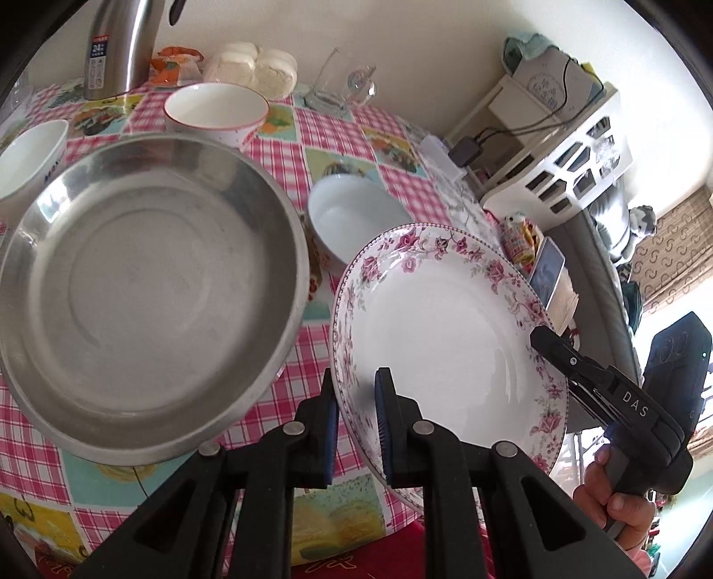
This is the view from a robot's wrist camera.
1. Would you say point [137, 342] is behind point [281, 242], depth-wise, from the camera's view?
nope
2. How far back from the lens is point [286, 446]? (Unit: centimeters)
7.0 cm
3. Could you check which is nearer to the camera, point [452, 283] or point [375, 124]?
point [452, 283]
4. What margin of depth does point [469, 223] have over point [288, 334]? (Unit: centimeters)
31.1 cm
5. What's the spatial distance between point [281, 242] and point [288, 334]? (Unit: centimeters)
7.0 cm
